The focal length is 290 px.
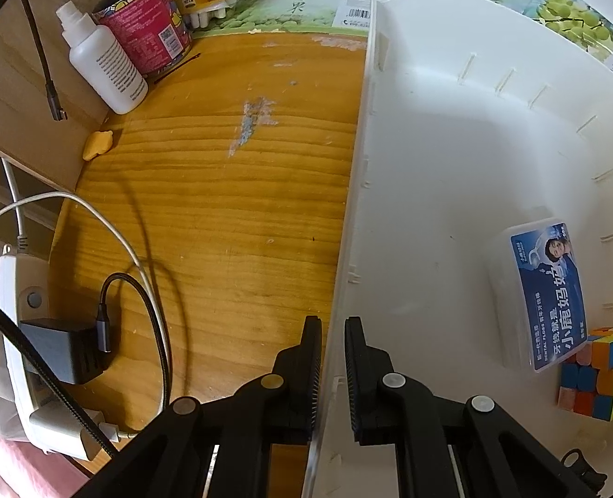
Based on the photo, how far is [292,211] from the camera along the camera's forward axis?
0.178m

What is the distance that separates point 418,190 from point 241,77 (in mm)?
172

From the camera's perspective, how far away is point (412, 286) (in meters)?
0.159

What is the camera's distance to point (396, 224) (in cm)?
16.7

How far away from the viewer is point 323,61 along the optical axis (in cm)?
20.5

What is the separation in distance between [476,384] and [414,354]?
0.163 ft

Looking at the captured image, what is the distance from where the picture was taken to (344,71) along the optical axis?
20.1 cm

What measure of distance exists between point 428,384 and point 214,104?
0.255m

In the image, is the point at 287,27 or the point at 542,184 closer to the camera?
the point at 542,184

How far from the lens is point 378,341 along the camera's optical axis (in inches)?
6.08

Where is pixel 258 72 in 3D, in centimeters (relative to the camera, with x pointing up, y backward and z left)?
(14.9, -20.8, 4.4)

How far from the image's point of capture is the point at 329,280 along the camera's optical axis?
0.549 feet

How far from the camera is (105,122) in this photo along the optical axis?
216mm

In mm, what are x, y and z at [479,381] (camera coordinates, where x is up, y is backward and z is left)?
(-84, -142, -107)

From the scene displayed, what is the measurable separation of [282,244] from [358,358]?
10.2 cm

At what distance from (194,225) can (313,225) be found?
3.14 inches

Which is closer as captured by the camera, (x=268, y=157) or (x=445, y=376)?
(x=445, y=376)

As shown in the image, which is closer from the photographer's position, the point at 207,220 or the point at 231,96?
the point at 207,220

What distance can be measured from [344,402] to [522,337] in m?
0.109

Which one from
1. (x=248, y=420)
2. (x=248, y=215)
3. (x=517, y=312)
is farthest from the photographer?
(x=248, y=215)

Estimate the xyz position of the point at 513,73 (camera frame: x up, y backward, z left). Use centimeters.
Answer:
(14.8, -15.6, -16.7)

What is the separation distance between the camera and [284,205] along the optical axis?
17.9cm

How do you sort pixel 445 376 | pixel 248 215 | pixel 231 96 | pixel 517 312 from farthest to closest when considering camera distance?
pixel 231 96 → pixel 248 215 → pixel 445 376 → pixel 517 312
